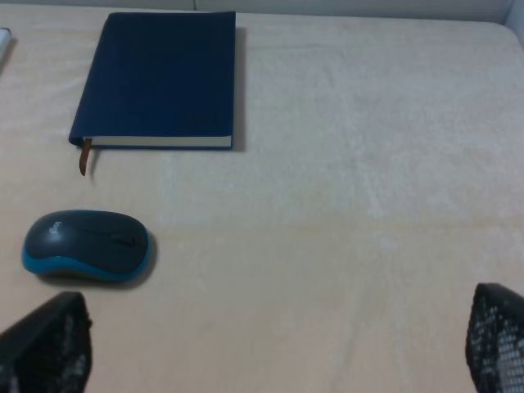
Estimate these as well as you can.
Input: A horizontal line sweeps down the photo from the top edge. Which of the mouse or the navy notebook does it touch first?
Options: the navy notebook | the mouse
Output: the navy notebook
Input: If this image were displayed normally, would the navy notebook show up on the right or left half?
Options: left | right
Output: left
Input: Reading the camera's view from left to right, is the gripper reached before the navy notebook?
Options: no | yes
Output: no
